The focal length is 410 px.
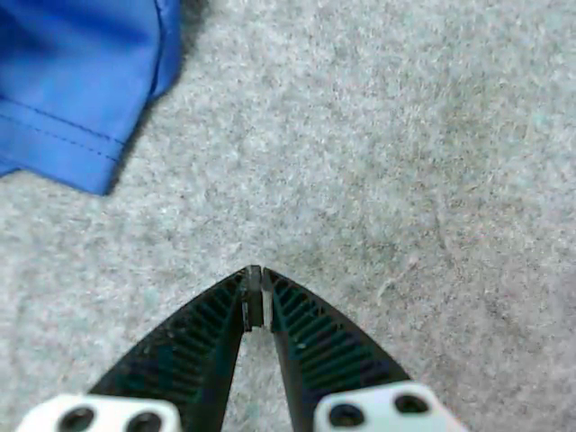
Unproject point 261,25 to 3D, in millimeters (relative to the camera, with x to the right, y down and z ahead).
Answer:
(-5, -64, 142)

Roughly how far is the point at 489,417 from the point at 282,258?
93 mm

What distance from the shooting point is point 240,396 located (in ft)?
0.458

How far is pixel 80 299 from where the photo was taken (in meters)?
0.136

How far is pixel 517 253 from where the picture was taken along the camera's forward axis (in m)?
0.149

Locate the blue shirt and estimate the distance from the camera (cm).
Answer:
(72,81), 13.0 cm

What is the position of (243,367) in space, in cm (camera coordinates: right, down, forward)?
(-1.2, 5.3, 14.0)

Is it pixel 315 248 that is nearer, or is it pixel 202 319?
pixel 202 319

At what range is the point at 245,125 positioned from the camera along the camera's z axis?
0.463ft

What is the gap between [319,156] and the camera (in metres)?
0.143

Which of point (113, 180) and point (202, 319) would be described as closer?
point (202, 319)

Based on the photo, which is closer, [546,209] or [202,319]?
[202,319]

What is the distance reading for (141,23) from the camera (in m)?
0.121

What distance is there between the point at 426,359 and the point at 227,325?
0.081 metres

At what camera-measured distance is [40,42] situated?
0.413 ft

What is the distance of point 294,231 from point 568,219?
10.1cm

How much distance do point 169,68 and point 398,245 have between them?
0.098 metres

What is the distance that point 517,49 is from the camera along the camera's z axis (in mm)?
150
